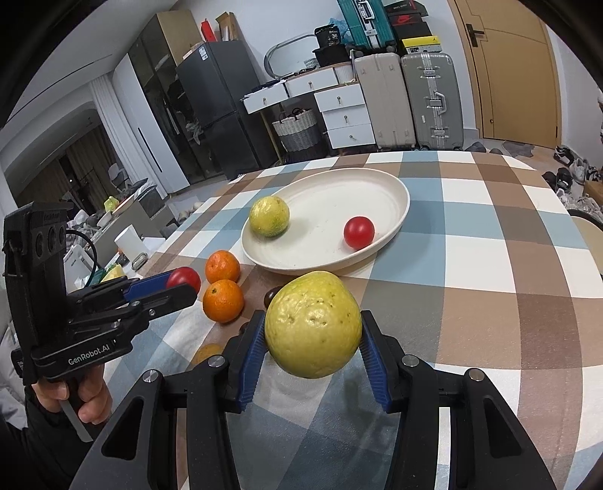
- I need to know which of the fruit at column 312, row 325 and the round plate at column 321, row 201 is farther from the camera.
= round plate
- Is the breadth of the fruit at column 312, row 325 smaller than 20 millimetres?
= No
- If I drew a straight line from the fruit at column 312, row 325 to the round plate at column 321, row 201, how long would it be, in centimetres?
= 26.2
